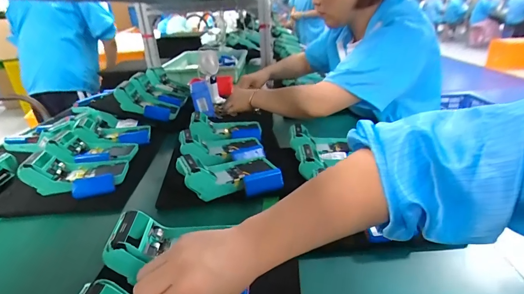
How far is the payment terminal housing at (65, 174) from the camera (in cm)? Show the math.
Edges: (17, 168), (121, 183)
Physical size ≈ 20.0 cm
Size in the image = √((121 − 17)² + (183 − 168)²) = 105 px
Focal length ≈ 310 px
Depth = focal length × physical size ÷ size in the image = 310 × 20.0 ÷ 105 = 59.0 cm
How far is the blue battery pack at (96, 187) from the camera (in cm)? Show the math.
Edges: (71, 190), (114, 182)
Physical size ≈ 7.9 cm
Size in the image = √((114 − 71)² + (190 − 182)²) = 44 px
Depth = focal length × physical size ÷ size in the image = 310 × 7.9 ÷ 44 = 55.7 cm
